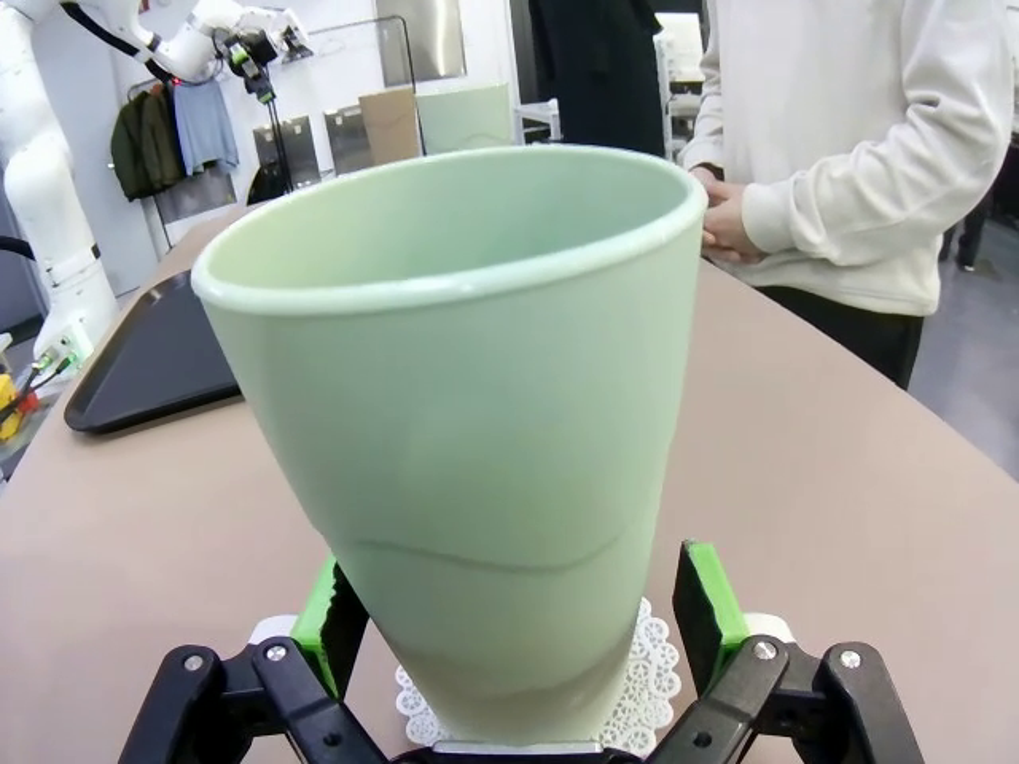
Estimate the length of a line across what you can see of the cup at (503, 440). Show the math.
Actual span ≈ 6.2 cm
Opposite edges: (251, 408), (666, 461)
Apparent span = sqrt((666 - 251)^2 + (461 - 408)^2) = 418 px
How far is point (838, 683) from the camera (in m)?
0.077
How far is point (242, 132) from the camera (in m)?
3.295
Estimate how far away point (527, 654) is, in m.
0.096
